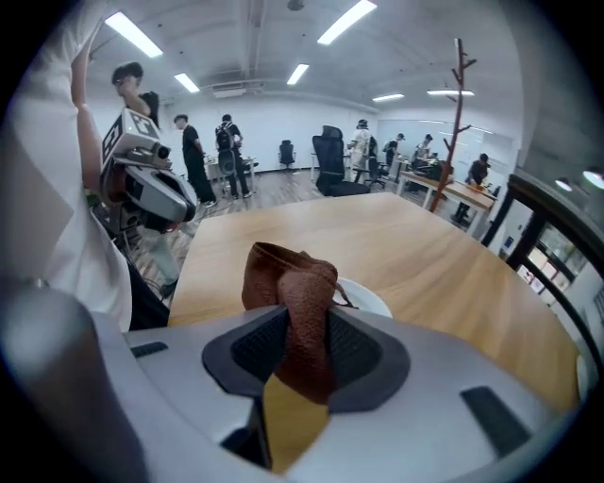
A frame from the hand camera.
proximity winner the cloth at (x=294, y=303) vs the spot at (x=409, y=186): the cloth at (x=294, y=303)
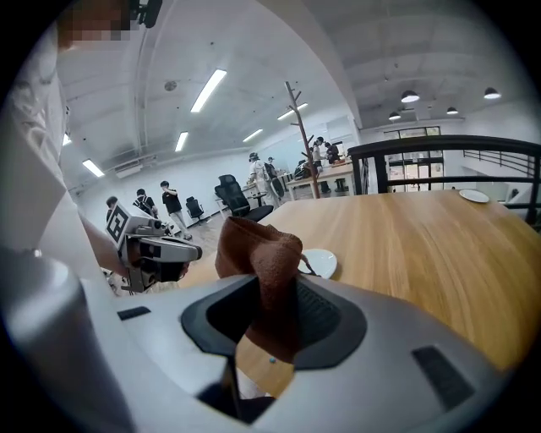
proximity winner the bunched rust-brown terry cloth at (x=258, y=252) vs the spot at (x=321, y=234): the bunched rust-brown terry cloth at (x=258, y=252)
